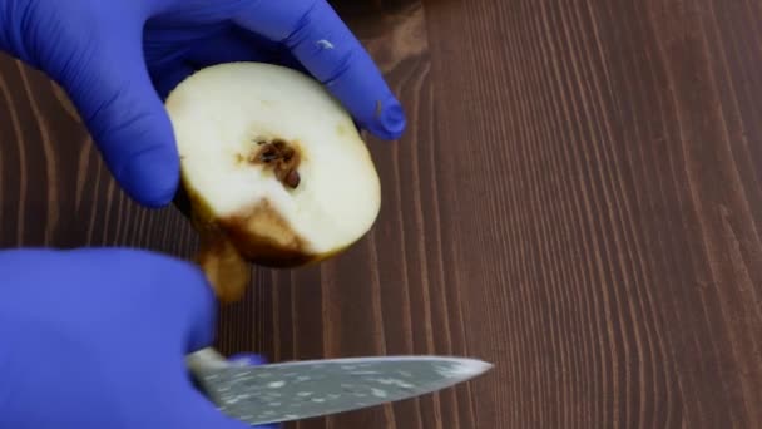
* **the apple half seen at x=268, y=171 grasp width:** 7.0cm.
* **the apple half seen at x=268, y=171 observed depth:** 38.9cm.
